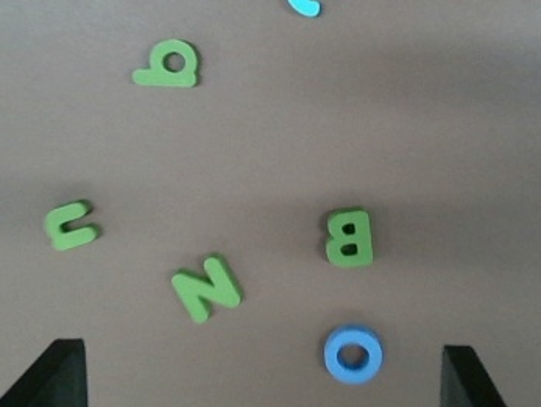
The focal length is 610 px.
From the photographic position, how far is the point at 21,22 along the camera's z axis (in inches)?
12.31

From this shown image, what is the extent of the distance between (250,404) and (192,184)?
137mm

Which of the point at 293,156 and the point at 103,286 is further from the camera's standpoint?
the point at 103,286

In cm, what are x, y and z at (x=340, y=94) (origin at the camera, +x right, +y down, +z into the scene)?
(3.8, -5.8, 31.8)

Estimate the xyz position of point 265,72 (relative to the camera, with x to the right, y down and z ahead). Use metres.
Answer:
(-0.002, -0.070, 0.316)

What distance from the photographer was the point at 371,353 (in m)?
0.351

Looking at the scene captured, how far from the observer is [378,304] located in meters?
0.350

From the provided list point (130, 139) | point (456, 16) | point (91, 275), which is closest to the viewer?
point (456, 16)

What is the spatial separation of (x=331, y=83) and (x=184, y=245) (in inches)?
4.77

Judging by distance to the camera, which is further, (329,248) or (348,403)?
(348,403)

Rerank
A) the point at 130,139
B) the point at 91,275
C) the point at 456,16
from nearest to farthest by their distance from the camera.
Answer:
1. the point at 456,16
2. the point at 130,139
3. the point at 91,275

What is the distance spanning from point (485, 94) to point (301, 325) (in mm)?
166

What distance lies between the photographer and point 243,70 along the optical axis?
316 millimetres

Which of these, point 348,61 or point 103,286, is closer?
point 348,61

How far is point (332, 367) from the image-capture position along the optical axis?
1.162 ft

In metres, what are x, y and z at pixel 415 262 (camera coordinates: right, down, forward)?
(0.082, 0.033, 0.343)

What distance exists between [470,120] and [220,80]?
136mm

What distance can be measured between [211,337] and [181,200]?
0.272 feet

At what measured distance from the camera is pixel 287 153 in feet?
1.075

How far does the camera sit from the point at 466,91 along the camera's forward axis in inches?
12.42

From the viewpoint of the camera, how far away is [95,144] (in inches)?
12.97

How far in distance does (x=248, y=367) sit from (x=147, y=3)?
0.212 metres

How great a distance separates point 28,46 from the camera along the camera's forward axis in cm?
31.6
